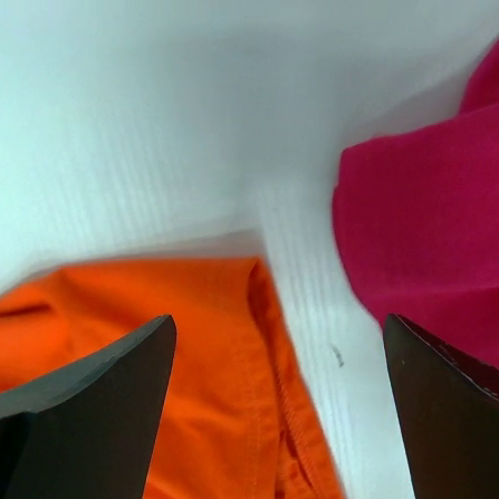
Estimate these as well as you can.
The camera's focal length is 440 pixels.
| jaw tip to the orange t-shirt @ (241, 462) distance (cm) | 11.9 |
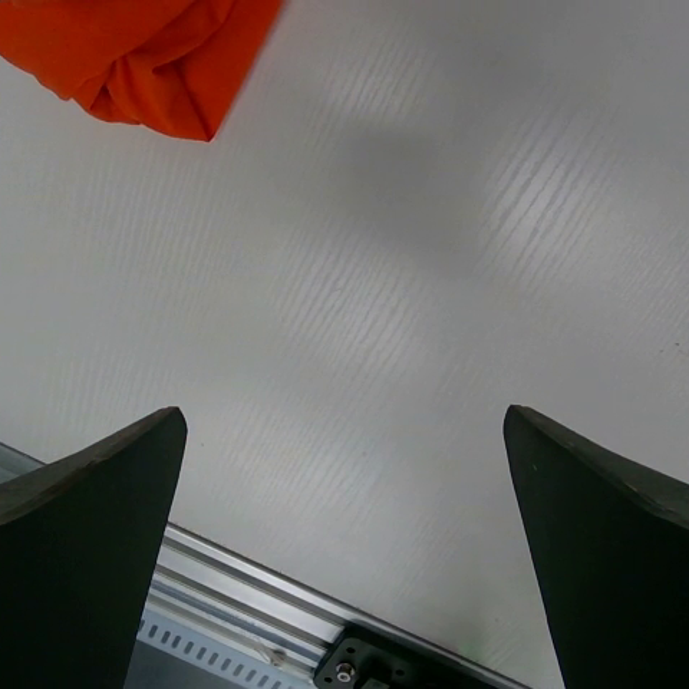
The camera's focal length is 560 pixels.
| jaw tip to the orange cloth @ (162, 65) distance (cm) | 18.2 |
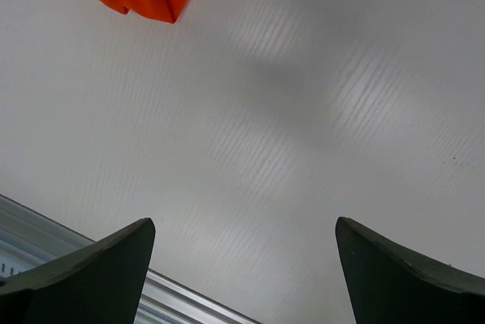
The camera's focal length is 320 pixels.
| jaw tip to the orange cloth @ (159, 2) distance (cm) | 18.5 |
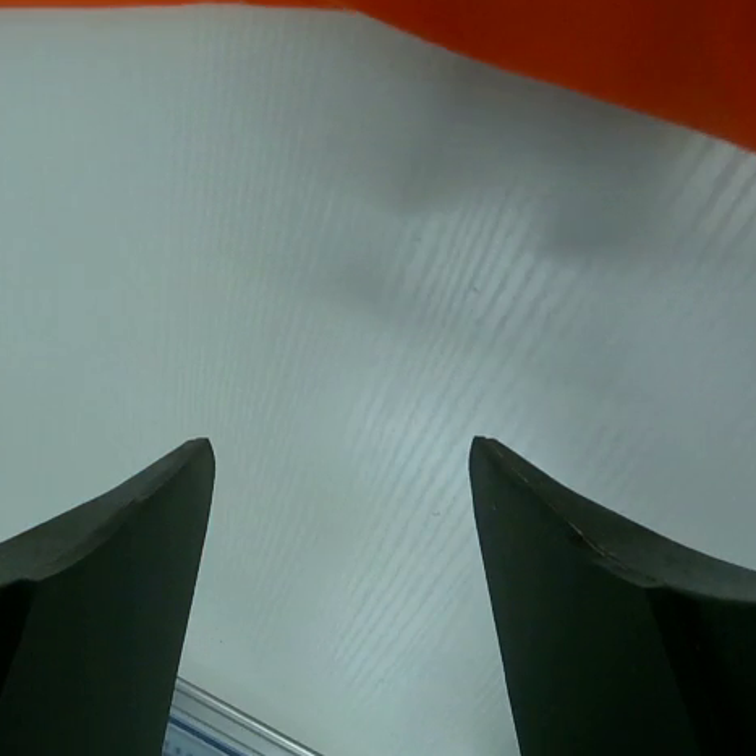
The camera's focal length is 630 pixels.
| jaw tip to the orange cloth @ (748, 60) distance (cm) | 12.5 |
